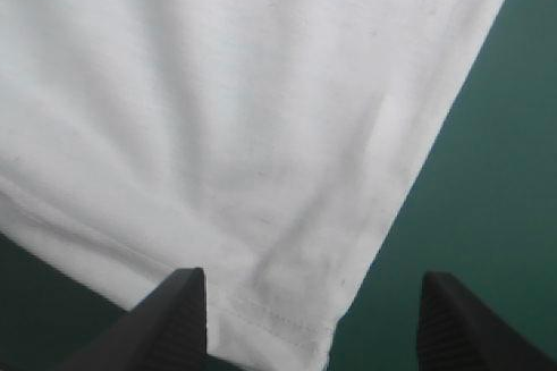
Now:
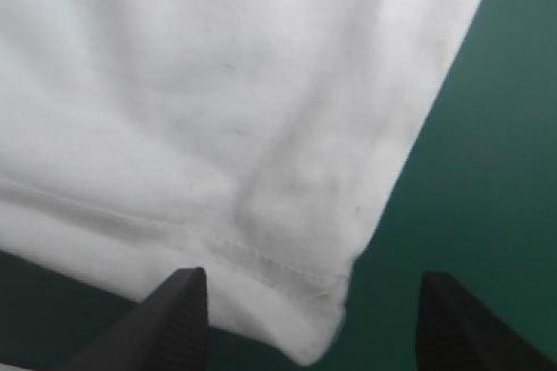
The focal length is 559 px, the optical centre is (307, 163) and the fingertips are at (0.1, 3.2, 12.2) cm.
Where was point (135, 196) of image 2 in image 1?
[187, 260]
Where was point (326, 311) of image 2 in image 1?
[314, 355]
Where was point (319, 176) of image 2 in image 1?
[317, 256]
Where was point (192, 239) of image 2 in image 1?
[221, 297]
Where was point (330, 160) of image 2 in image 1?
[326, 245]
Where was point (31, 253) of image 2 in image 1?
[112, 294]
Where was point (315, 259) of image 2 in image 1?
[310, 316]
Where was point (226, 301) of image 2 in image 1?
[243, 343]
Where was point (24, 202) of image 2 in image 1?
[113, 256]
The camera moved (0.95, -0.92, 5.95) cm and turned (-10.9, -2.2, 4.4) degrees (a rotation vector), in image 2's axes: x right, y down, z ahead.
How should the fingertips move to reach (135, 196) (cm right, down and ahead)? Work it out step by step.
Same point in image 1: (187, 260)
Lens distortion: small
Without the rotation = (187, 260) rotated by (10.9, 2.2, -4.4) degrees = (215, 160)
Disparity in x = 215 - 135 = 80 px
Pixels from centre = 215 - 307 = -92 px
Depth = (focal length * move right - pixels from centre * move ahead) / disparity = (559 * 0.95 - (-92) * 5.95) / 80 = (531.05 - (-547.4)) / 80 = 1078.45 / 80 = 13.5 cm
Right of the camera = (x - centre x) * depth / focal length = (135 - 307) * 13.5 / 559 = -4.2 cm
Down from the camera = (y - centre y) * depth / focal length = (196 - 163) * 13.5 / 559 = 0.8 cm
Offset = (right, down, depth) - fingertips = (-4.2, 0.8, 13.5) - (0.1, 3.2, 12.2) = (-4.3, -2.4, 1.3) cm
Between the fingers? no
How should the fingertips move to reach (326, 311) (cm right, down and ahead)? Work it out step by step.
Same point in image 1: (314, 355)
Lens distortion: small
Without the rotation = (314, 355) rotated by (10.9, 2.2, -4.4) degrees = (345, 241)
Disparity in y = 241 - 311 = -70 px
Pixels from centre = 241 - 163 = 78 px
Depth = (focal length * move down - pixels from centre * move ahead) / disparity = (559 * (-0.92) - 78 * 5.95) / (-70) = (-514.28 - 464.1) / (-70) = -978.38 / (-70) = 14.0 cm
Right of the camera = (x - centre x) * depth / focal length = (326 - 307) * 14.0 / 559 = 0.5 cm
Down from the camera = (y - centre y) * depth / focal length = (311 - 163) * 14.0 / 559 = 3.7 cm
Offset = (right, down, depth) - fingertips = (0.5, 3.7, 14.0) - (0.1, 3.2, 12.2) = (0.4, 0.5, 1.8) cm
Between the fingers? maybe
